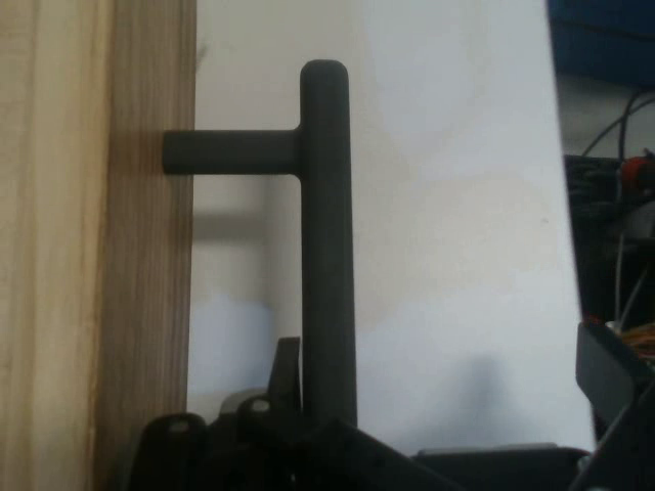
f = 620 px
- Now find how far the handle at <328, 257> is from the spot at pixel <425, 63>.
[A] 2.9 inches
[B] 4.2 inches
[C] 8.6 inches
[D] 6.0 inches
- [D] 6.0 inches
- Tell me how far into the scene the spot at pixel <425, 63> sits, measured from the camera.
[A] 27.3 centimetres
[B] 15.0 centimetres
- [A] 27.3 centimetres
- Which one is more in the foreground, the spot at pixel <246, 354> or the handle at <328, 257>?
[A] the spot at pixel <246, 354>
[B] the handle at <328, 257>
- [B] the handle at <328, 257>
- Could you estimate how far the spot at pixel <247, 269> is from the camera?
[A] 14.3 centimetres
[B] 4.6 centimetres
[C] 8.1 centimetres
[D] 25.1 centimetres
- [D] 25.1 centimetres
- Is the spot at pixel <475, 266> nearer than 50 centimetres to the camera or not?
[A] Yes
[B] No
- [A] Yes
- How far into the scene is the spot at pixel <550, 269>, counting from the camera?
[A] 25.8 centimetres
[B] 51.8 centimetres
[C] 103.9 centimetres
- [A] 25.8 centimetres
